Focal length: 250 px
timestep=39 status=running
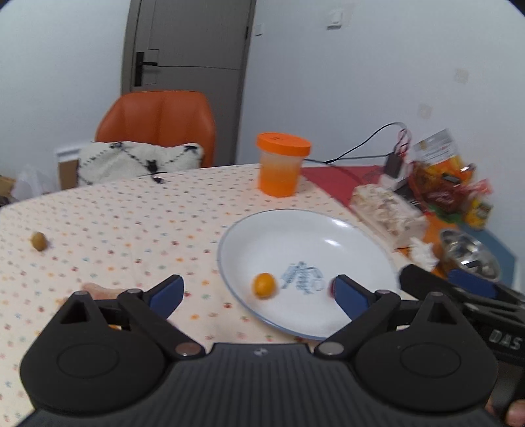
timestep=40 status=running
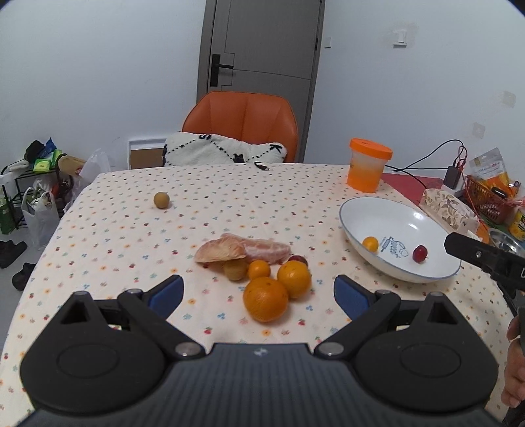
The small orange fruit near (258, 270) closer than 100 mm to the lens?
No.
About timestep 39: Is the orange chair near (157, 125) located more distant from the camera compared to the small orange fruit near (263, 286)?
Yes.
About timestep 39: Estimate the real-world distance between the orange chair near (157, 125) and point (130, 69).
793 mm.
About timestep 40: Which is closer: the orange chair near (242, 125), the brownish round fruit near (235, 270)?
The brownish round fruit.
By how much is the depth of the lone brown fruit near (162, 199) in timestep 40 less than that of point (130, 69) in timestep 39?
807 mm.
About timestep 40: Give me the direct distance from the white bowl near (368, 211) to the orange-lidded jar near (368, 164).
155 mm.
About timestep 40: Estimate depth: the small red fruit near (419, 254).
296 mm.
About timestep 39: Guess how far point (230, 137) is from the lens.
1823 mm.
